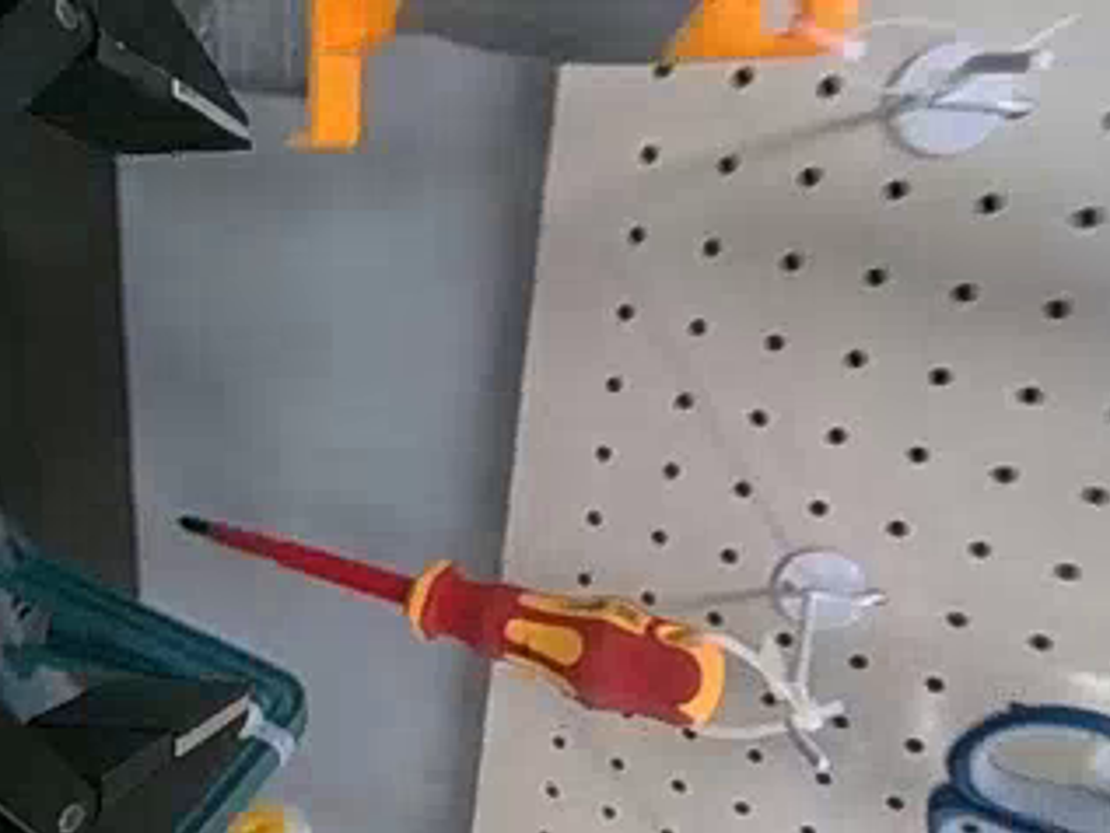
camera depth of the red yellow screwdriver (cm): 22.0
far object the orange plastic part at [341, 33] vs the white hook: white hook
